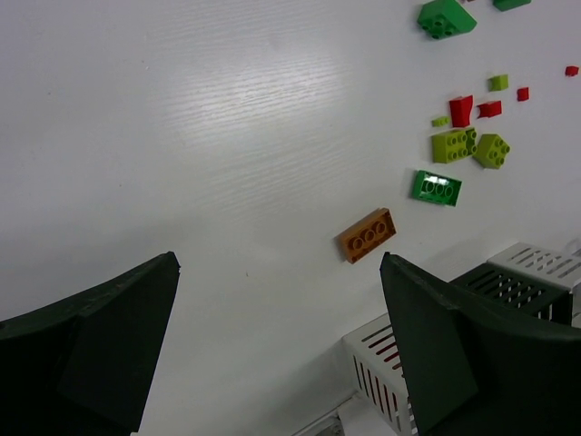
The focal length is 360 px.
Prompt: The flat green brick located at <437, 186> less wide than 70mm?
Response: Yep.

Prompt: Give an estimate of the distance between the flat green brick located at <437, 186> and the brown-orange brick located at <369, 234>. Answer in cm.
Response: Around 10.2cm, point to point.

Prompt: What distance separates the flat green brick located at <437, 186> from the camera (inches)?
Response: 15.9in, roughly.

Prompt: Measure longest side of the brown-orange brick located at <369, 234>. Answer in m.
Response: Probably 0.068m.

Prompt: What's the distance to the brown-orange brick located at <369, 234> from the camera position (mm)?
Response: Approximately 380mm.

